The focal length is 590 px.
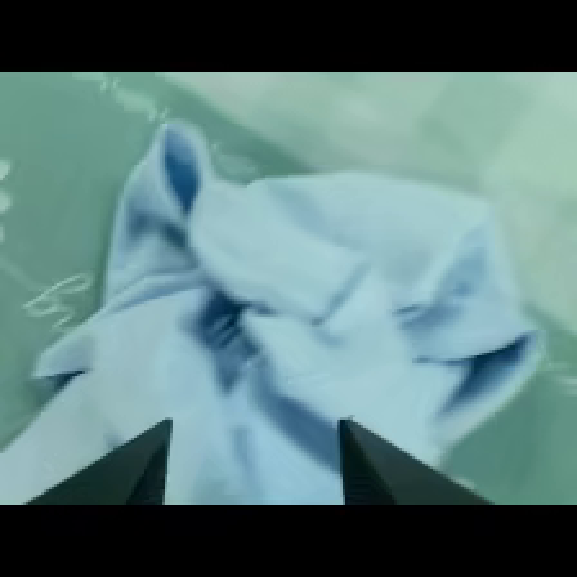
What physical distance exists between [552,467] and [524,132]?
0.16m

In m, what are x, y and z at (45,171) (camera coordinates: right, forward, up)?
(-0.114, 0.327, 0.083)

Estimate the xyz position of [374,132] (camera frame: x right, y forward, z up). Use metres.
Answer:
(0.061, 0.291, 0.093)

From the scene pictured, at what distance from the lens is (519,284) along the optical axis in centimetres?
27.6

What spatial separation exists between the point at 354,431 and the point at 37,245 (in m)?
0.22

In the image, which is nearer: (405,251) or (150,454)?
(150,454)

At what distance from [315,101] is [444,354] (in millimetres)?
141

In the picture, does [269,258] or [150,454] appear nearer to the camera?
[150,454]

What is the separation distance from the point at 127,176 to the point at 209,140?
4.9 centimetres

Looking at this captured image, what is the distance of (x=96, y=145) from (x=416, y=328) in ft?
0.64

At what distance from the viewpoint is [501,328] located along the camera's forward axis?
275 mm

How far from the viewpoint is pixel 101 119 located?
0.33 m

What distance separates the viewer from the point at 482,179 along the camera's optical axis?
0.915 feet

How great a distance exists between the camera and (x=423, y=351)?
0.28 metres

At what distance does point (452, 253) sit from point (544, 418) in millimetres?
89

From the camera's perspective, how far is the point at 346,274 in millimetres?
277

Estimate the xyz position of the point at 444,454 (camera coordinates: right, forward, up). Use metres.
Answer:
(0.093, 0.285, -0.065)

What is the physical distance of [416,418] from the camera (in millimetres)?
273

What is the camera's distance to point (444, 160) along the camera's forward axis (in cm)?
28.3

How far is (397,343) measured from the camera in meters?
0.28

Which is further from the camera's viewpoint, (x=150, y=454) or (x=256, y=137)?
(x=256, y=137)
